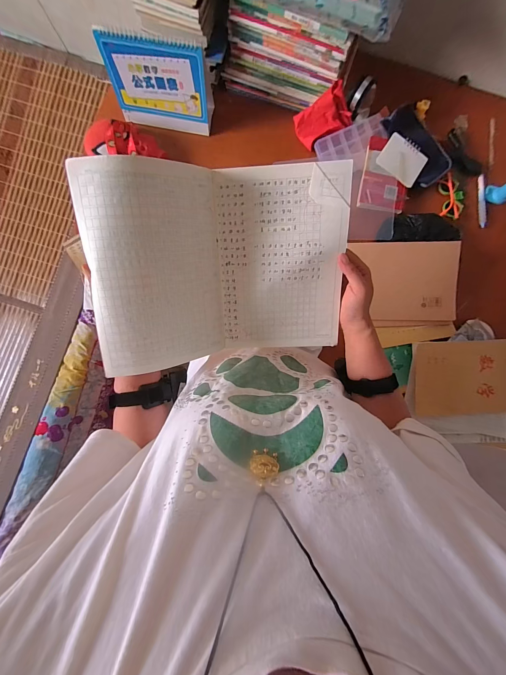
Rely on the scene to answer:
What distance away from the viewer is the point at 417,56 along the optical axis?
2.171 ft

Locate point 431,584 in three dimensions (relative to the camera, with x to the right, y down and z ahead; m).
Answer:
(0.108, 0.149, 0.167)

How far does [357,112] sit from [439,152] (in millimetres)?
214

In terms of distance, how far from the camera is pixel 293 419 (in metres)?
0.271

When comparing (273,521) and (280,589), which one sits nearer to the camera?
(280,589)

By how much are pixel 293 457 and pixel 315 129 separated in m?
0.738

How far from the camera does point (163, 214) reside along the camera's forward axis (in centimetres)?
33.7

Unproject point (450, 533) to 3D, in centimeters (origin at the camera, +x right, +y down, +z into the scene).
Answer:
(13.8, 13.7, 19.3)

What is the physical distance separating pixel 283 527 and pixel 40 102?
139.8cm

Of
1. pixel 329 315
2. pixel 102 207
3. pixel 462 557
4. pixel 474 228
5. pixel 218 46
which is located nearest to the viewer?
pixel 462 557

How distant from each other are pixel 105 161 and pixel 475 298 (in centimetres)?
81.8

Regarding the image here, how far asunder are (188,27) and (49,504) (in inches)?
32.48

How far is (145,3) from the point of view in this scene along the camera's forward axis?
0.536 m

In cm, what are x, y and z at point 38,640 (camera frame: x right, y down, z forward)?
(-11.4, 16.2, 14.8)

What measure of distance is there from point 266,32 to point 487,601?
2.896 feet

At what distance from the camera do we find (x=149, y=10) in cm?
54.3

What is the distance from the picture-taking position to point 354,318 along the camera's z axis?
40.9cm

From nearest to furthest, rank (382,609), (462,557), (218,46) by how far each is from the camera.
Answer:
(382,609)
(462,557)
(218,46)

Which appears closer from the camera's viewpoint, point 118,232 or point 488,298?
point 118,232

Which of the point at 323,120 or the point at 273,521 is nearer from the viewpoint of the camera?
the point at 273,521

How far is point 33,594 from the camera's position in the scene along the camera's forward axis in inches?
6.56

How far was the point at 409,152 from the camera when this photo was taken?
630mm

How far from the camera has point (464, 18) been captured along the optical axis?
1.903ft
